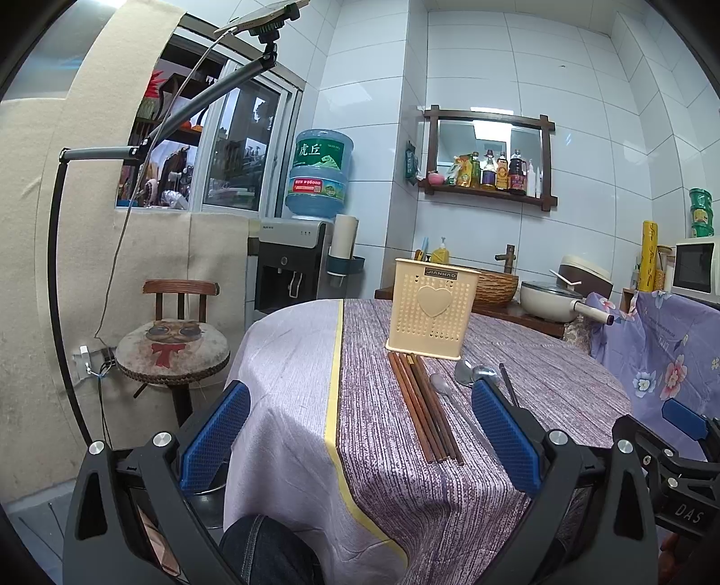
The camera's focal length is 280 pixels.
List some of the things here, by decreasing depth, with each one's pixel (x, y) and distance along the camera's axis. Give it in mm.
- wood framed mirror: [453, 135], 1307 mm
- black water dispenser: [293, 256], 1039 mm
- blue water bottle: [317, 182], 1014 mm
- white paper towel roll: [345, 226], 1001 mm
- brown wicker basket: [493, 288], 976 mm
- white cooking pot: [548, 301], 838 mm
- wooden chair: [177, 353], 522 mm
- beige plastic basket: [432, 306], 432 mm
- wooden chopstick: [396, 367], 386 mm
- metal spoon: [440, 384], 350 mm
- wooden chopstick: [426, 421], 259 mm
- wooden chopstick: [445, 428], 250 mm

